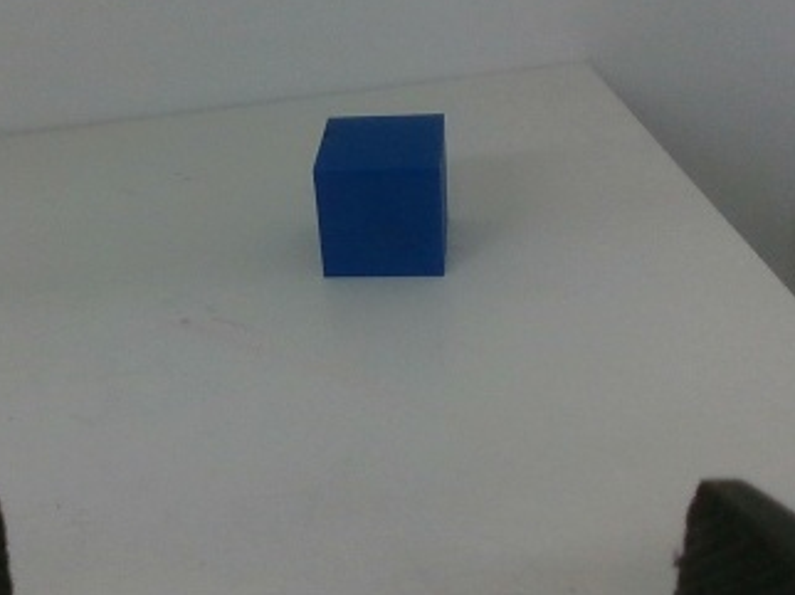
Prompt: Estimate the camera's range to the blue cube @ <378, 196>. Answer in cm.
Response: roughly 43.1 cm

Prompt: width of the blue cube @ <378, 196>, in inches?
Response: roughly 2.0 in

